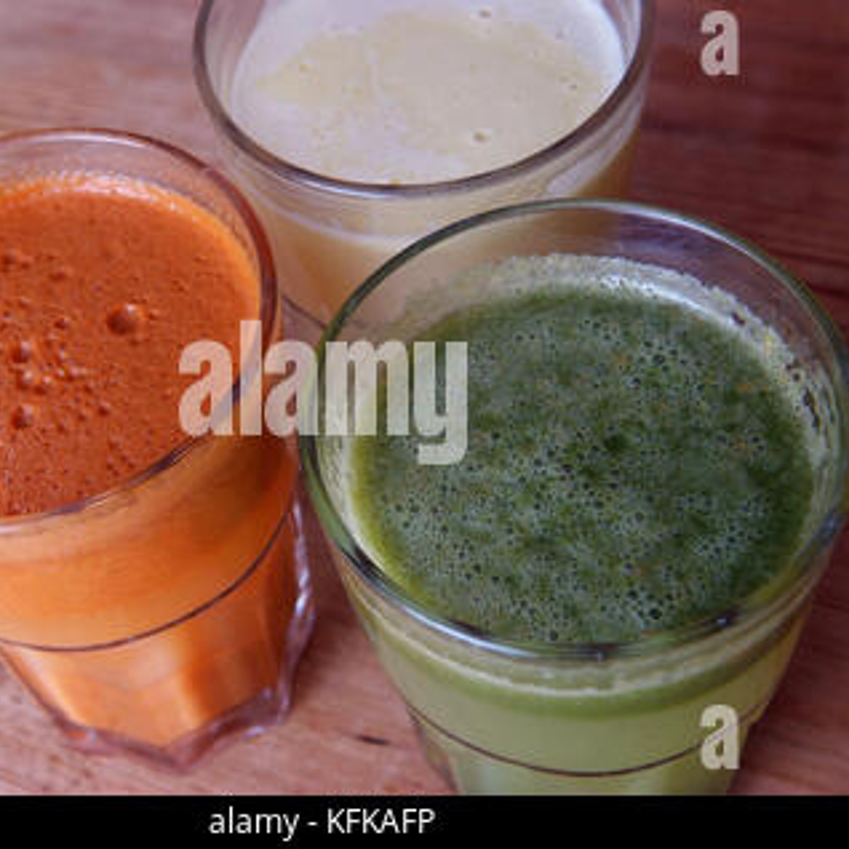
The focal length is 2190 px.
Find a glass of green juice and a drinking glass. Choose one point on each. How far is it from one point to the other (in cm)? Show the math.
Glass of green juice: pixel (594, 495), depth ≈ 37.5 cm
Drinking glass: pixel (121, 559), depth ≈ 37.9 cm
Difference in the image plane ≈ 8.2 cm
Depth difference = 37.9 − 37.5 = 0.4 cm
Straight-line distance = √(difference in the image plane² + depth difference²) = √(8.2² + 0.4²) = 8.2 cm
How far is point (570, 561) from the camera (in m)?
0.37
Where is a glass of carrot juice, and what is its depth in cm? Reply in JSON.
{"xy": [68, 431], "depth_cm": 38.7}
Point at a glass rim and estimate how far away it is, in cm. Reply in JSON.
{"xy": [663, 636], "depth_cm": 33.8}
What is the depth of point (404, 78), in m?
0.45
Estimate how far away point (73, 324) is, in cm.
40.2
